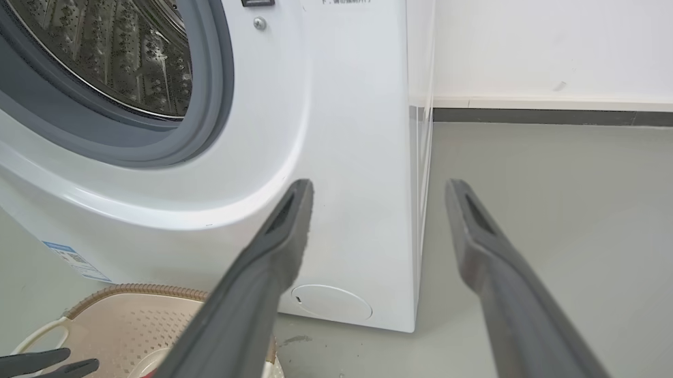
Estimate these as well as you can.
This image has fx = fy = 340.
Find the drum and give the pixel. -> (109, 30)
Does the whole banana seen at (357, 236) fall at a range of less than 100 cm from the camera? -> Whole banana not visible
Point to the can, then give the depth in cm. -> Not in the image
